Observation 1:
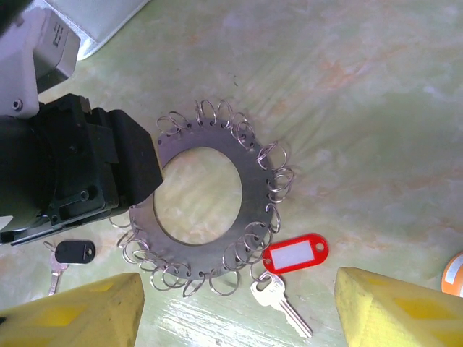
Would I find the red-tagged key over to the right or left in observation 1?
right
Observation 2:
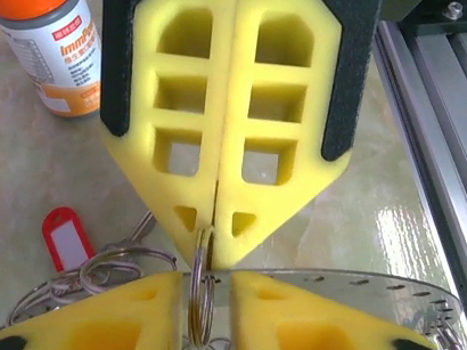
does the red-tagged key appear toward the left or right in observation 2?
left
